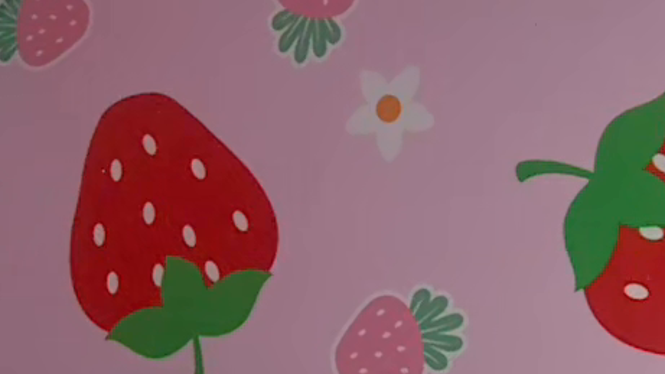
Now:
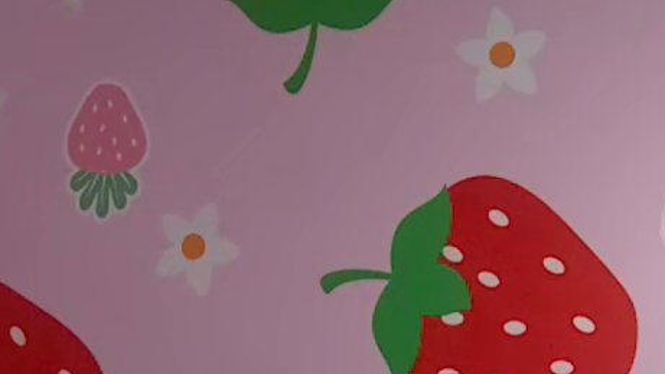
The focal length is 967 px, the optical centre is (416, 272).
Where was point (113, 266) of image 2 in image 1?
[304, 113]
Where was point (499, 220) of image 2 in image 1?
out of view
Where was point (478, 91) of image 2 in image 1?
out of view
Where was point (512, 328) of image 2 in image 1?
out of view
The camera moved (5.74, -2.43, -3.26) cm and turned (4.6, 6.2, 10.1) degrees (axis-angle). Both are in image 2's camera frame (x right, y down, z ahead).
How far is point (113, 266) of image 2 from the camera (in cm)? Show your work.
Match in image 1: (304, 113)
Lens distortion: small, but non-square pixels can throw off triangulation
Depth by eye ≈ 70.9 cm
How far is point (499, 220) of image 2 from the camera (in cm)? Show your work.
Match in image 1: out of view, so can't triangulate
Depth by eye ≈ 68.1 cm
